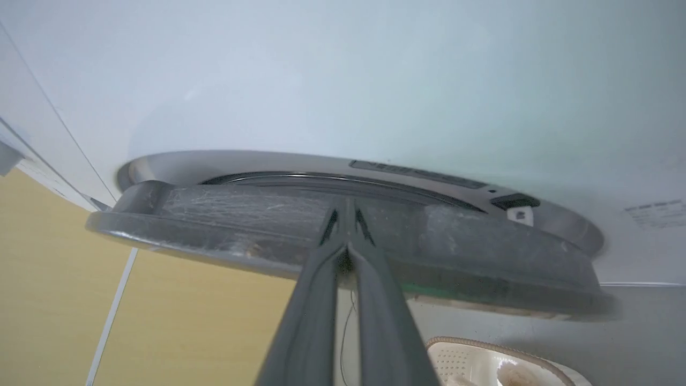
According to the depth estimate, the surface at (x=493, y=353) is 460 mm from the camera.
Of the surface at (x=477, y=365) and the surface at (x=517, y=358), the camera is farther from the surface at (x=477, y=365).
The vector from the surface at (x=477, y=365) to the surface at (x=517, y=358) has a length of 116 mm.
